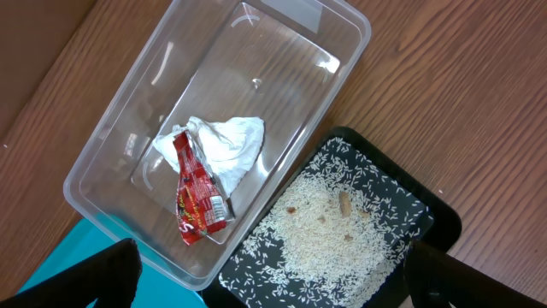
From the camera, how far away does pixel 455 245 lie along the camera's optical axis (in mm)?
341

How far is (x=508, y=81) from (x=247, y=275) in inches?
16.07

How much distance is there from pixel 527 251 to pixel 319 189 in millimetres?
260

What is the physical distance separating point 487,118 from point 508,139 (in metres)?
0.035

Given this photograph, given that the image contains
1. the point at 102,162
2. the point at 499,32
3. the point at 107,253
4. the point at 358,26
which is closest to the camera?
the point at 107,253

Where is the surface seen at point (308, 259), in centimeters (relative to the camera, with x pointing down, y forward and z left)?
(13.7, 35.5, -4.9)

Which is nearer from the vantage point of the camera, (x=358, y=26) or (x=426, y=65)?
(x=358, y=26)

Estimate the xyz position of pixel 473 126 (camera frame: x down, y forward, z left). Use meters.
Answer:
(-0.033, 0.340, -0.250)

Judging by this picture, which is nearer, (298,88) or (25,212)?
(298,88)

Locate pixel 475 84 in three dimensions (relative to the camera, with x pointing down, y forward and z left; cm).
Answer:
(-8.5, 34.0, -25.3)

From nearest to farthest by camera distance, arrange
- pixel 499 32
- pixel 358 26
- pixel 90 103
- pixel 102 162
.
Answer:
1. pixel 358 26
2. pixel 102 162
3. pixel 499 32
4. pixel 90 103

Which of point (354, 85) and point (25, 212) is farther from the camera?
point (25, 212)

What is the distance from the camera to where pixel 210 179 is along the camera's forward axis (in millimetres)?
344

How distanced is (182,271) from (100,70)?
301 mm

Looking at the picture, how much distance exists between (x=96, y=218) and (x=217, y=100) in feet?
0.645

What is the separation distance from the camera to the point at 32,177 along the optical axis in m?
0.400

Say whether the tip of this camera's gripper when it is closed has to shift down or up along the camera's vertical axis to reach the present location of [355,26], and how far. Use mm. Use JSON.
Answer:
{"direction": "up", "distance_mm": 156}

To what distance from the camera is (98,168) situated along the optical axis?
1.021ft

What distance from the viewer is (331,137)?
0.356 m

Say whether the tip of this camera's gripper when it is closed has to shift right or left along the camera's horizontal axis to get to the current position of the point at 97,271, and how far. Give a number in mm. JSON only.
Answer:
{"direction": "left", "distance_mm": 46}

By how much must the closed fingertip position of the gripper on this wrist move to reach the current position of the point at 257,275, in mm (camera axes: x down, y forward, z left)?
(126, 268, 17)

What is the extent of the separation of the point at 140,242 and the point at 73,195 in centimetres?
11.6

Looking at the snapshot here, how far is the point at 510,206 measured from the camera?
1.099 feet

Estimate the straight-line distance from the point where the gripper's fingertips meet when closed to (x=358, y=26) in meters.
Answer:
0.243

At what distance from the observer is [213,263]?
37.1cm

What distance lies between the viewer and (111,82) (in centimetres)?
38.7

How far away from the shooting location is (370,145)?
34.0 centimetres
